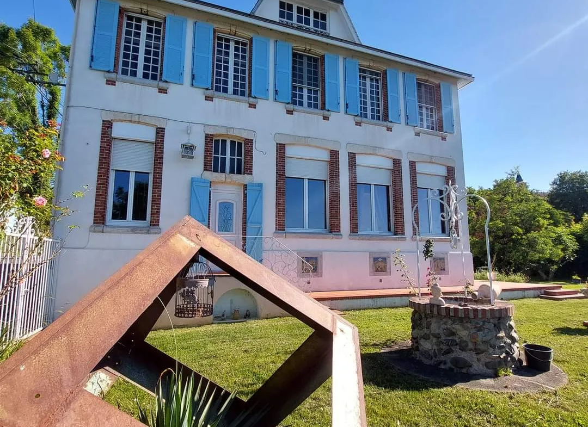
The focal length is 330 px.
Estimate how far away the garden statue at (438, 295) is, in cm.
443.0
